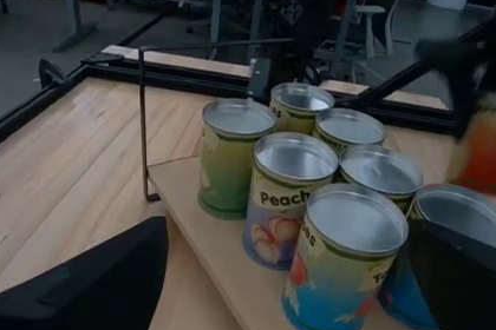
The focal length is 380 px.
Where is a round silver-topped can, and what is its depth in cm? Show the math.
Location: (376, 169)
Edge pixels: (344, 151), (416, 190)
Span in the image = √((416 − 344)² + (190 − 151)²) = 82 px
True span ≈ 6.5 cm
Distance = focal length × true span ÷ span in the image = 380 × 6.5 ÷ 82 = 30.1 cm
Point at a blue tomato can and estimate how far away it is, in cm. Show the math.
Location: (352, 233)
Edge pixels: (298, 243), (381, 283)
Span in the image = √((381 − 298)² + (283 − 243)²) = 92 px
True span ≈ 6.1 cm
Distance = focal length × true span ÷ span in the image = 380 × 6.1 ÷ 92 = 25.2 cm
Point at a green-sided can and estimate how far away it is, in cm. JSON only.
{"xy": [300, 99], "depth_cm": 40.1}
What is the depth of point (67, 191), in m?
0.44
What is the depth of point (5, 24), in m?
3.47
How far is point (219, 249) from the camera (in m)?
0.35
